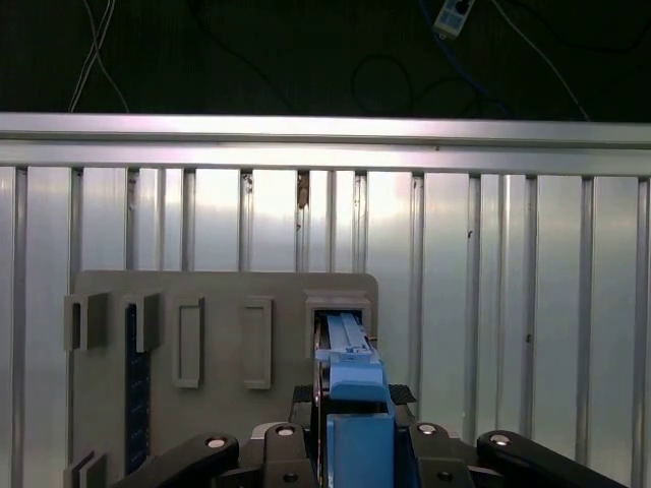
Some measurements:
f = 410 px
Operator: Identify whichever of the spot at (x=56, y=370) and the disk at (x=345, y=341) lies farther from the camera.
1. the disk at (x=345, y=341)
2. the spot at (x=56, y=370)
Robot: 2
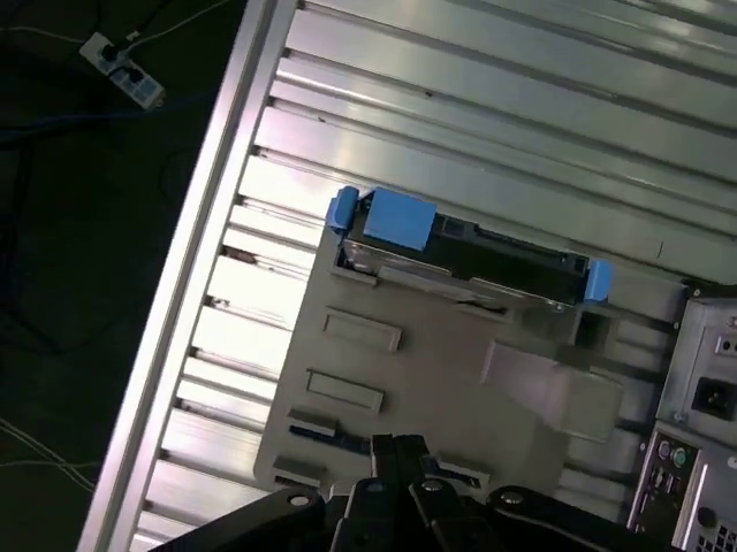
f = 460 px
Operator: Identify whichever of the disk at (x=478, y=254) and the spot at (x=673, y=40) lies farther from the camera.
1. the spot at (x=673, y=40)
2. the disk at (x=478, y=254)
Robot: 1
